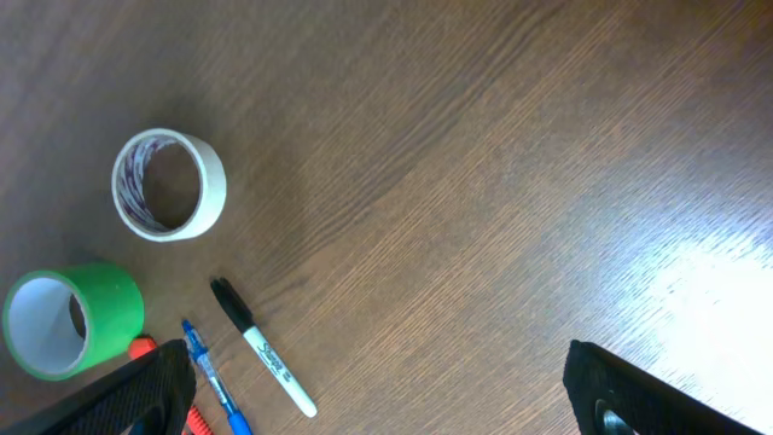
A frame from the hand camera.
If a perception system reported the tape roll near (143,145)'s side relative to the gripper in the camera view with left and right swapped by a bug, which side would it report, right or left?
1. right
2. left
1
If you swept your gaze across the photo from one side edge to the other, which edge, right or left, should you start from to reach the tape roll as late as possible?
1. left
2. right
2
